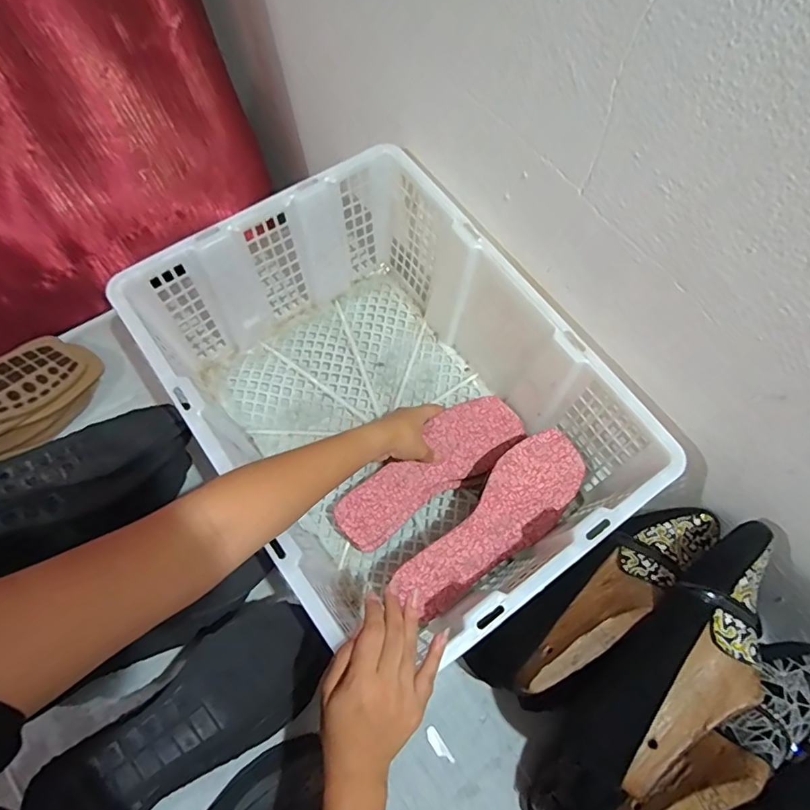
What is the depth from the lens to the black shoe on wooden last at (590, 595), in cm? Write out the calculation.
Edges: (495, 688), (710, 512)
True size across the view ≈ 25.6 cm
Apparent size = √((710 - 495)² + (688 - 512)²) = 278 px
Focal length ≈ 530 px
Distance = focal length × true size / apparent size = 530 × 25.6 / 278 = 48.8 cm
